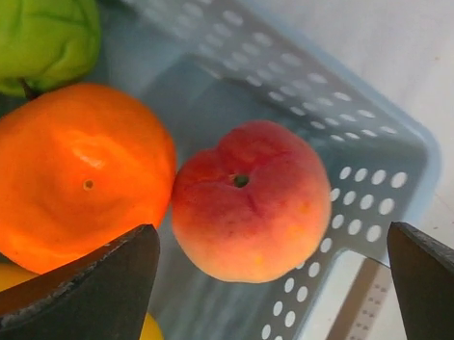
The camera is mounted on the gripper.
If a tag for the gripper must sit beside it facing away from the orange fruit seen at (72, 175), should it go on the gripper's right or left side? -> right
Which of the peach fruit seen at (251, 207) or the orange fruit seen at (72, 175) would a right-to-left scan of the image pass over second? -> the orange fruit
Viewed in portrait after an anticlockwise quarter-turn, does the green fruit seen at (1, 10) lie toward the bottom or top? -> bottom
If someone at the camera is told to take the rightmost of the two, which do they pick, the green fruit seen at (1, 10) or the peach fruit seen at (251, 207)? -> the peach fruit
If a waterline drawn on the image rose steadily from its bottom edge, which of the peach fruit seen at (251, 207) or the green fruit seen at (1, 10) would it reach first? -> the peach fruit
